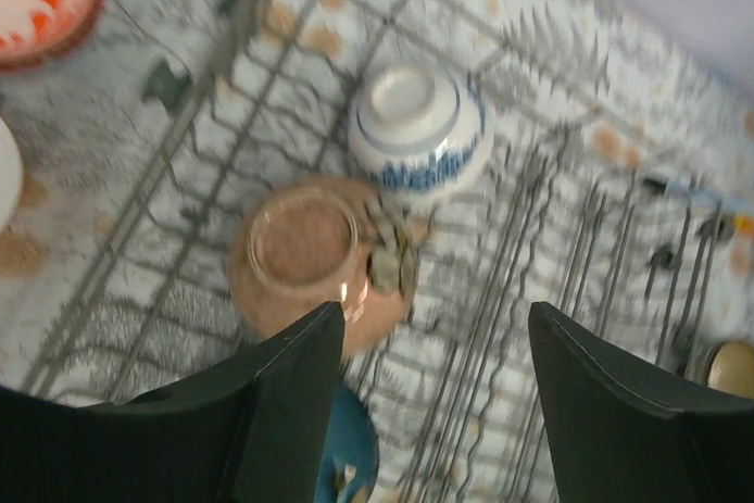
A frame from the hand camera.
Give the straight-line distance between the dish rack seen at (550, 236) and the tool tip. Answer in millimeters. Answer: Something like 345 millimeters.
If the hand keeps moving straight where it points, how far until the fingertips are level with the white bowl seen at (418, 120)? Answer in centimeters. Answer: 18.5 centimeters forward.
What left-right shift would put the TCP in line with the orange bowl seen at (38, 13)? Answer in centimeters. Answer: Roughly 24.4 centimeters to the left for the orange bowl seen at (38, 13).
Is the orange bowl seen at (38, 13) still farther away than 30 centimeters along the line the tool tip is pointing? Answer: no
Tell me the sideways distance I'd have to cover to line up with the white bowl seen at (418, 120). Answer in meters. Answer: Maybe 0.016 meters to the left.
